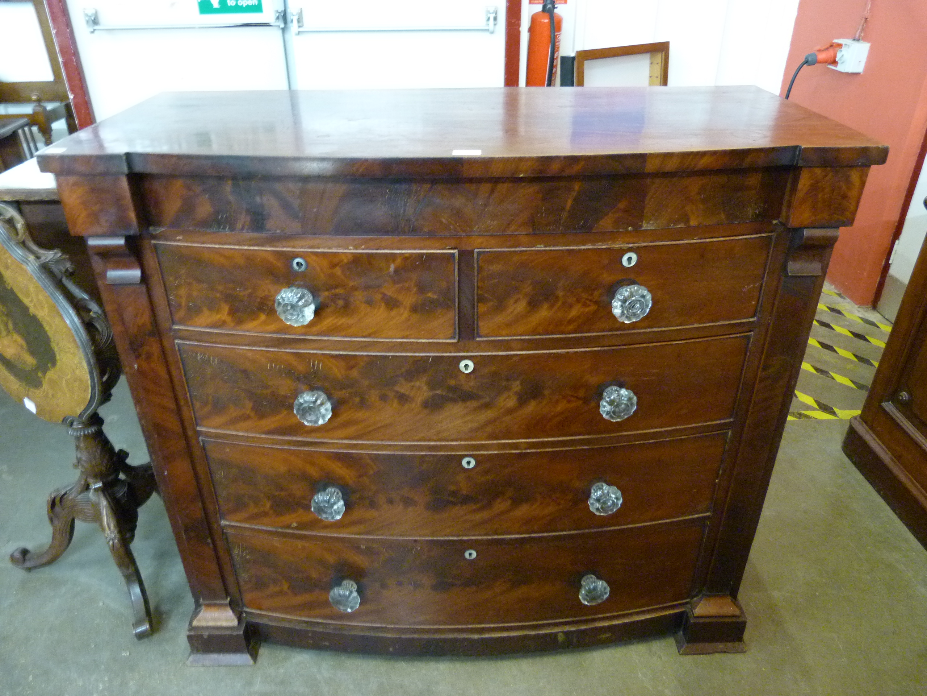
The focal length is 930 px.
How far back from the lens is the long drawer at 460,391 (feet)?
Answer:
It's roughly 4.6 feet from the lens.
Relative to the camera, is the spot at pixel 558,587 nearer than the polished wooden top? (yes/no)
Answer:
no
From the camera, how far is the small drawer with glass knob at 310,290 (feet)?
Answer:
Around 4.4 feet.
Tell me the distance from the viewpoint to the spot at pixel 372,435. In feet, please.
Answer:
About 4.8 feet from the camera.
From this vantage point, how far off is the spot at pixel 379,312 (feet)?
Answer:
It's about 4.4 feet away.
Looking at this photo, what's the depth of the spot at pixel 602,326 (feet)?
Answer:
That's 4.5 feet.
